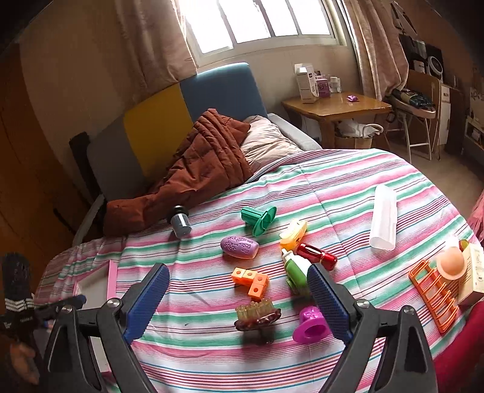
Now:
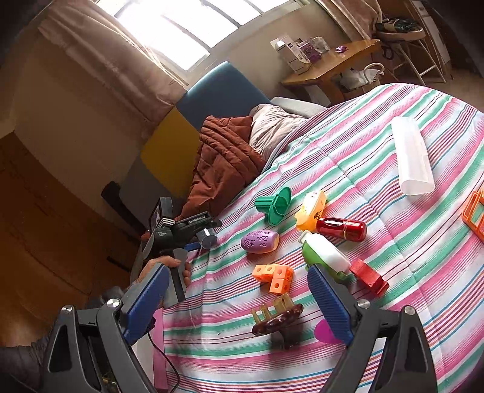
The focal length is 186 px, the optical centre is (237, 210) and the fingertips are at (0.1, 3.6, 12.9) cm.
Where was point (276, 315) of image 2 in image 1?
[265, 314]
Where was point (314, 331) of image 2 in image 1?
[290, 332]
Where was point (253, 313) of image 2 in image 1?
[237, 310]
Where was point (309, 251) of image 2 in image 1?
[295, 268]
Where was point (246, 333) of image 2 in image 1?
[218, 327]
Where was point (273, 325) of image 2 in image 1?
[262, 322]
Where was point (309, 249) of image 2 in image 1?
[295, 267]
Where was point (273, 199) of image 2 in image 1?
[262, 213]
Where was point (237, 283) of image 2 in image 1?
[209, 279]
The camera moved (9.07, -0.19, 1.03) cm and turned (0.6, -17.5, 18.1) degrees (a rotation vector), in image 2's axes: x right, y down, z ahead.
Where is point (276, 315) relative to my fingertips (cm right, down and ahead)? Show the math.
In image 1: (265, 314)
Lens distortion: significant, but it mostly cancels in the depth
Without the rotation = (265, 314) rotated by (-0.6, 17.5, -18.1) degrees = (365, 305)
Disparity in x = 365 - 276 = 89 px
Pixels from centre = 365 - 237 = 128 px
Depth = (focal length * move right - pixels from centre * move ahead) / disparity = (186 * 9.07 - 128 * 1.03) / 89 = (1687.02 - 131.84) / 89 = 1555.18 / 89 = 17.5 cm
Right of the camera: about 4.2 cm
Down from the camera: about 11.3 cm
Offset = (right, down, depth) - fingertips = (4.2, 11.3, 17.5) - (0.1, 3.6, 12.9) = (4.1, 7.7, 4.6) cm
Between the fingers? no
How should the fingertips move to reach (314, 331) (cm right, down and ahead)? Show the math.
In image 1: (290, 332)
Lens distortion: too large to triangulate
Depth by eye: about 15.9 cm
Right of the camera: about 8.4 cm
Down from the camera: about 13.2 cm
Offset = (right, down, depth) - fingertips = (8.4, 13.2, 15.9) - (0.1, 3.6, 12.9) = (8.3, 9.6, 3.0) cm
Between the fingers? no
